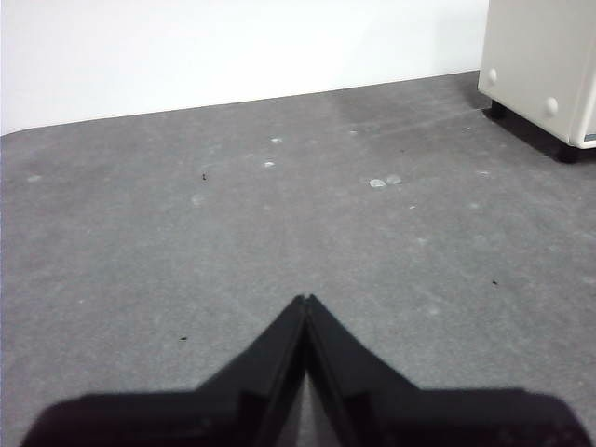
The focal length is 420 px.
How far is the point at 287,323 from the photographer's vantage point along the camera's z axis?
4.27 inches

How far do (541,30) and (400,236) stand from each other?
269 mm

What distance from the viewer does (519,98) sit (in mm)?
483

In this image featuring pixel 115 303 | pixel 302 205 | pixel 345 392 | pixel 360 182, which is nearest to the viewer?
pixel 345 392

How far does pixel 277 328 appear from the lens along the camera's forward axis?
0.105 m

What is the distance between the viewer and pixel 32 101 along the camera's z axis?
0.651 metres

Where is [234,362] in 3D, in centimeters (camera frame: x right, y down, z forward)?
(-1.5, 2.9, 9.0)

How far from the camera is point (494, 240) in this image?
1.118 ft

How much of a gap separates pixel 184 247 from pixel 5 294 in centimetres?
14.0

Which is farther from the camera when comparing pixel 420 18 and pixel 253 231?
pixel 420 18

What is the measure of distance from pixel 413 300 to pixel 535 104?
30.0 cm

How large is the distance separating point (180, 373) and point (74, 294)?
0.128m

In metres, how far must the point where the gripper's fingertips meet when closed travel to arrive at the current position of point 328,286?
0.190

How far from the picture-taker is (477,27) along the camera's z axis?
70.7 cm

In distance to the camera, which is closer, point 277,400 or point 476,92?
point 277,400

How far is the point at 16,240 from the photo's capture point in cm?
39.9

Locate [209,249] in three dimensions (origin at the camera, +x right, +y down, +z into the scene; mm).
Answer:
(-81, 21, 362)

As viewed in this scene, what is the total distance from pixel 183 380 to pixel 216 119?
0.465 m

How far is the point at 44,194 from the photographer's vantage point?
1.559 ft

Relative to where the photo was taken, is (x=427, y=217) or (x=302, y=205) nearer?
(x=427, y=217)

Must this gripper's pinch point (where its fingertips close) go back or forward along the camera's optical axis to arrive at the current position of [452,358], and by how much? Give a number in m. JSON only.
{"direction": "forward", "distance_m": 0.128}

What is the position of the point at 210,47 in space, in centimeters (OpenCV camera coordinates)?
(-14.5, -27.2, 65.4)

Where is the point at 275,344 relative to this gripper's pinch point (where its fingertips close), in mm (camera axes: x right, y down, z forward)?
(-8, -2, -26)

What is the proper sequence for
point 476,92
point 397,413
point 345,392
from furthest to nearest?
point 476,92, point 345,392, point 397,413

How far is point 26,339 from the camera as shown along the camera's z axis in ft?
0.956

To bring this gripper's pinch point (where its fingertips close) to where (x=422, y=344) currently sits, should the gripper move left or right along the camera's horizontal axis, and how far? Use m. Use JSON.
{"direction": "right", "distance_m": 0.071}

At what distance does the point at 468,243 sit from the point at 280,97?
0.470 m
